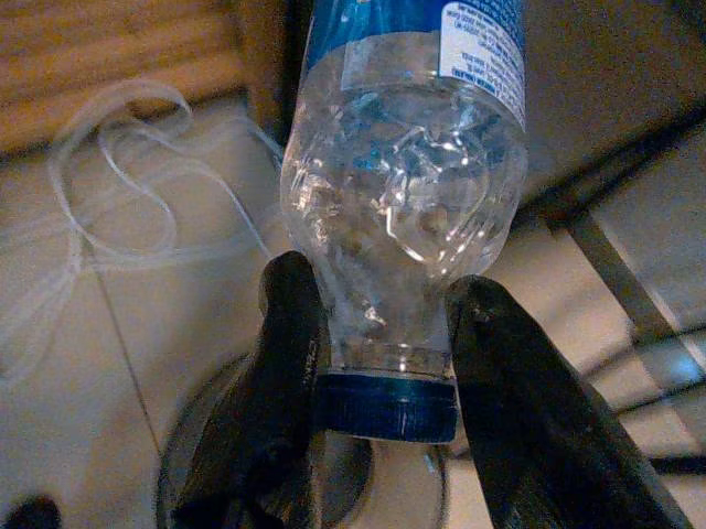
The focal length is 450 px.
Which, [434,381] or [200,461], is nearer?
[200,461]

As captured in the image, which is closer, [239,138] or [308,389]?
[308,389]

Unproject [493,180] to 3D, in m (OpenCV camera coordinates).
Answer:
(0.034, -0.019, 0.108)

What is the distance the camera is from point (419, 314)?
3.84 inches

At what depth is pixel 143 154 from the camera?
0.749 m

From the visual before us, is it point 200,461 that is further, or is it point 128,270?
point 128,270

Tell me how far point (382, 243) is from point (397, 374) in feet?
0.094

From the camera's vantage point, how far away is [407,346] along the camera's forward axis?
0.095 metres

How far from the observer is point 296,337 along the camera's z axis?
74 millimetres

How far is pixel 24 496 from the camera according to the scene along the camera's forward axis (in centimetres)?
58.2

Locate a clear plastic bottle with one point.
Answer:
(403, 187)

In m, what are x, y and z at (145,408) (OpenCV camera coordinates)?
(-0.293, 0.215, 0.633)

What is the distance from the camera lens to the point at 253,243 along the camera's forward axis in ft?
2.389

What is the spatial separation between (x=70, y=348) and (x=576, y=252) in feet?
2.690

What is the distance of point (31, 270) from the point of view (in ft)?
2.212

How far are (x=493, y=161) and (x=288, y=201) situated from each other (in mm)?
51

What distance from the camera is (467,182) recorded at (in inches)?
4.12

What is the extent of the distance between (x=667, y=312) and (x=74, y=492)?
896mm
